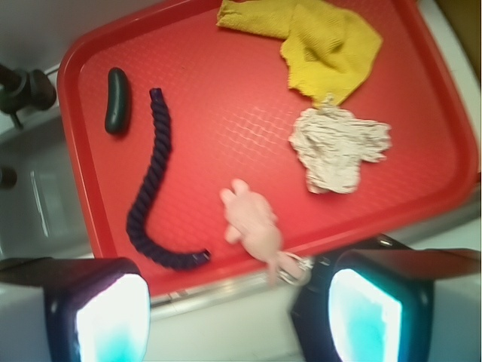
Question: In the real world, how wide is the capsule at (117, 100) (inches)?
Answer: 0.9

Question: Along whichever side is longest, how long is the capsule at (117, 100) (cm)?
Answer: 7.4

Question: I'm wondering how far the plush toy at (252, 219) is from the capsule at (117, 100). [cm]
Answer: 19.6

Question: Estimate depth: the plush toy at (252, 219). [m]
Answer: 0.245

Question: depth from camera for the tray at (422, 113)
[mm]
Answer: 255

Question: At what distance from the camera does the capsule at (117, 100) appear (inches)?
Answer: 10.6

